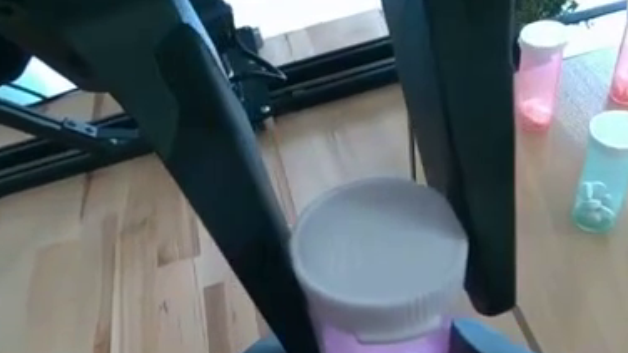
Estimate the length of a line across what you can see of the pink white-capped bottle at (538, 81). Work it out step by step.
Actual size ≈ 6.5 cm
Endpoints: (533, 130), (545, 20)
Apparent size = √((545 - 533)² + (130 - 20)²) = 111 px
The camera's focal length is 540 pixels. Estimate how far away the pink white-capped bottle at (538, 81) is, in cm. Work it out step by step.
Distance = focal length × actual size / apparent size = 540 × 6.5 / 111 = 31.6 cm
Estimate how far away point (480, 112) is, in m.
0.087
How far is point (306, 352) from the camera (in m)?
0.091
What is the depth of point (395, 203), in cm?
9.0
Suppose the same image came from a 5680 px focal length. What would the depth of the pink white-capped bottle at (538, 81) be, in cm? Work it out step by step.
Distance = focal length × actual size / apparent size = 5680 × 6.5 / 111 = 332.6 cm
